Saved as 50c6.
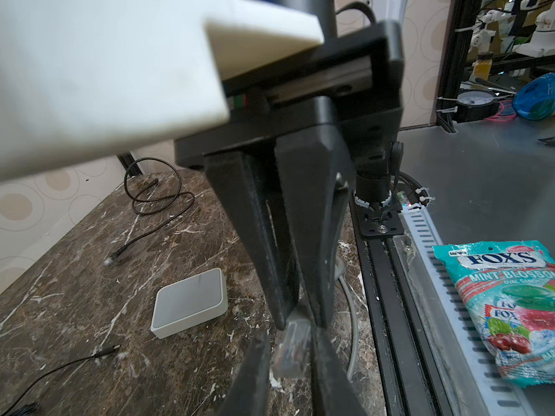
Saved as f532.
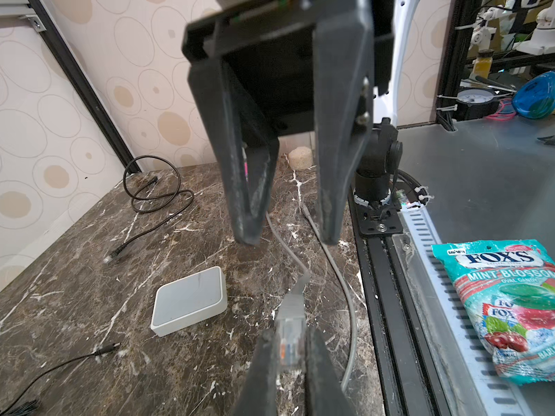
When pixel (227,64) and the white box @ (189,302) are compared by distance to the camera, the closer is pixel (227,64).
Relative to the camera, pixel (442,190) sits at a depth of forty-three centimetres.
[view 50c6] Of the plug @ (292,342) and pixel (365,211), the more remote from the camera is pixel (365,211).
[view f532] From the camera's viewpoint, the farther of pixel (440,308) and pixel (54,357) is pixel (54,357).
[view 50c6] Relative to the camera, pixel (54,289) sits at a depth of forty-seven centimetres.
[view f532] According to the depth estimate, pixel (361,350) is twenty-seven centimetres from the camera.
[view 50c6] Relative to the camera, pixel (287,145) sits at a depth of eight centimetres.
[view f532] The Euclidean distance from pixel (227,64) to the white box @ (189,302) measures thirty-two centimetres.
